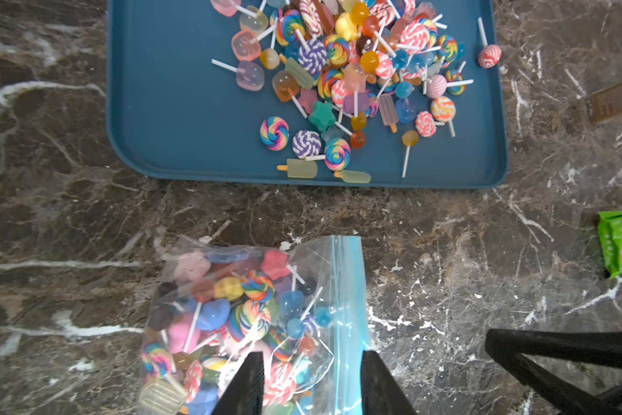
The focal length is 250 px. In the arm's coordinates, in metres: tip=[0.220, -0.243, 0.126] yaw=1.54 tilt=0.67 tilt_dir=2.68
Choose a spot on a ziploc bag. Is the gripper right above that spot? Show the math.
Ziploc bag: pixel (250, 323)
Going straight down, the gripper lands at: (269, 315)
Offset right in the image ≈ -0.014 m
Offset up in the image ≈ -0.004 m
Image right, in the arm's axes = (cos(yaw), sin(yaw)) = (cos(1.54), sin(1.54)) = (0.031, 1.000)
Image up, in the arm's axes = (-sin(yaw), cos(yaw)) = (-1.000, 0.031)
Move = offset right × image right + offset up × image up = -0.014 × (0.031, 1.000) + (-0.004) × (-1.000, 0.031) = (0.004, -0.014) m
New position = tip + move = (0.220, -0.243) + (0.004, -0.014) = (0.224, -0.257) m
Distance to move = √(0.004² + (-0.014)²) = 0.015 m
Lined up (within 0.02 m)? 0.015 < 0.02, so yes
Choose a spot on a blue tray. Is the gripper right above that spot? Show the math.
Blue tray: pixel (169, 116)
Going straight down, the gripper lands at: (269, 315)
Offset right in the image ≈ -0.076 m
Offset up in the image ≈ 0.139 m
Image right, in the arm's axes = (cos(yaw), sin(yaw)) = (cos(1.54), sin(1.54)) = (0.031, 1.000)
Image up, in the arm's axes = (-sin(yaw), cos(yaw)) = (-1.000, 0.031)
Move = offset right × image right + offset up × image up = -0.076 × (0.031, 1.000) + 0.139 × (-1.000, 0.031) = (-0.141, -0.072) m
New position = tip + move = (0.220, -0.243) + (-0.141, -0.072) = (0.079, -0.315) m
Distance to move = √((-0.141)² + (-0.072)²) = 0.158 m
Lined up (within 0.02 m)? 0.158 ≥ 0.02, so no
